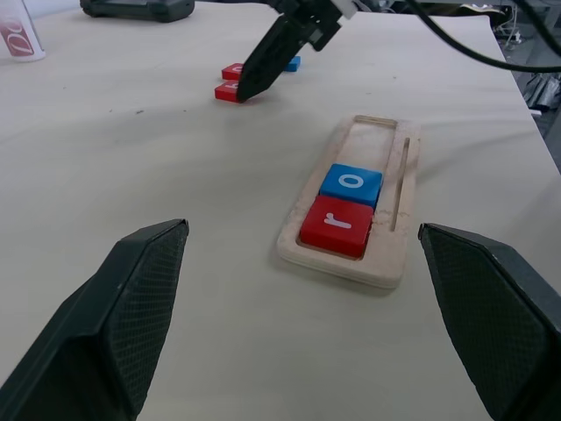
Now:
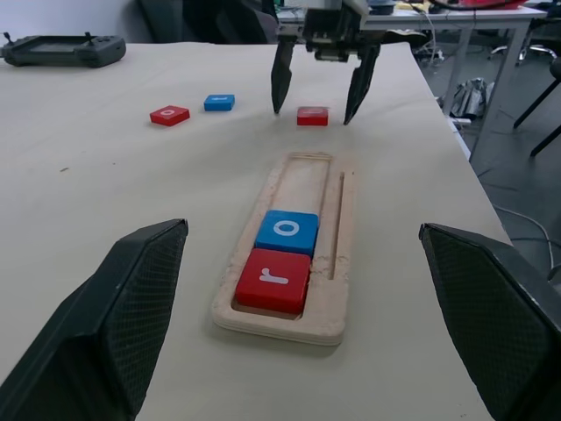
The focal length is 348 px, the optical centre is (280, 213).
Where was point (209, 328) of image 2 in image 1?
[275, 259]
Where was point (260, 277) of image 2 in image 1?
[325, 220]
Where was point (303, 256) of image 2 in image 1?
[366, 207]
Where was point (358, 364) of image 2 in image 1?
[413, 308]
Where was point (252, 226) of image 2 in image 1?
[317, 176]
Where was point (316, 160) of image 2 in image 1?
[381, 125]
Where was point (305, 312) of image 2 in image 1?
[365, 256]
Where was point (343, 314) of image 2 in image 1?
[402, 262]
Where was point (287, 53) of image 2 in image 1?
moved
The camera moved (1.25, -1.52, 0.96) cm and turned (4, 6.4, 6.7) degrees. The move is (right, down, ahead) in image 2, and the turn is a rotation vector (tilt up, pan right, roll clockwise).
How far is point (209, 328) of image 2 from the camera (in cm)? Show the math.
In image 1: (275, 259)
Lens distortion: small
Without the rotation = (275, 259) rotated by (-4, -6.4, -6.7) degrees = (243, 287)
Parallax in y = 287 - 328 = -41 px
Pixels from centre = 287 - 213 = 74 px
Depth = (focal length * move down - pixels from centre * move ahead) / parallax = (348 * (-1.52) - 74 * 0.96) / (-41) = (-528.96 - 71.04) / (-41) = -600 / (-41) = 14.6 cm
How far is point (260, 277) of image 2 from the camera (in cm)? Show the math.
In image 1: (325, 220)
Lens distortion: small
Without the rotation = (325, 220) rotated by (-4, -6.4, -6.7) degrees = (288, 241)
Parallax in y = 241 - 277 = -36 px
Pixels from centre = 241 - 213 = 28 px
Depth = (focal length * move down - pixels from centre * move ahead) / parallax = (348 * (-1.52) - 28 * 0.96) / (-36) = (-528.96 - 26.88) / (-36) = -555.84 / (-36) = 15.4 cm
